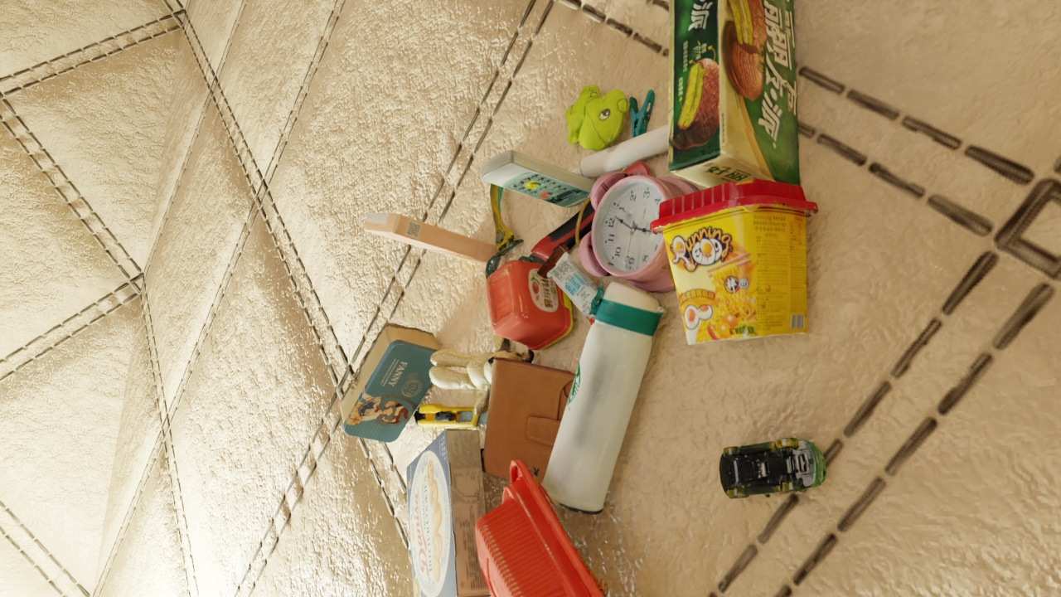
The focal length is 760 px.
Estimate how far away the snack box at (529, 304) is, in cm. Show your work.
Opposite edges: (529, 261), (529, 349)
Physical span across the line of sight ≈ 10.0 cm
Span in pixels = 349 - 261 = 88 px
Depth = focal length * physical span / span in pixels = 760 * 10.0 / 88 = 86.4 cm
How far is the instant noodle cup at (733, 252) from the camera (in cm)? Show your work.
Opposite edges: (650, 229), (806, 229)
Physical span across the line of sight ≈ 13.1 cm
Span in pixels = 806 - 650 = 156 px
Depth = focal length * physical span / span in pixels = 760 * 13.1 / 156 = 63.8 cm
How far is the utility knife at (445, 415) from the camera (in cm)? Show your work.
Opposite edges: (413, 415), (486, 417)
Physical span across the line of sight ≈ 9.6 cm
Span in pixels = sqrt((486 - 413)^2 + (417 - 415)^2) = 73 px
Depth = focal length * physical span / span in pixels = 760 * 9.6 / 73 = 99.9 cm
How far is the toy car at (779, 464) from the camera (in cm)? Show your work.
Opposite edges: (719, 474), (824, 460)
Physical span across the line of sight ≈ 8.6 cm
Span in pixels = sqrt((824 - 719)^2 + (474 - 460)^2) = 106 px
Depth = focal length * physical span / span in pixels = 760 * 8.6 / 106 = 61.7 cm
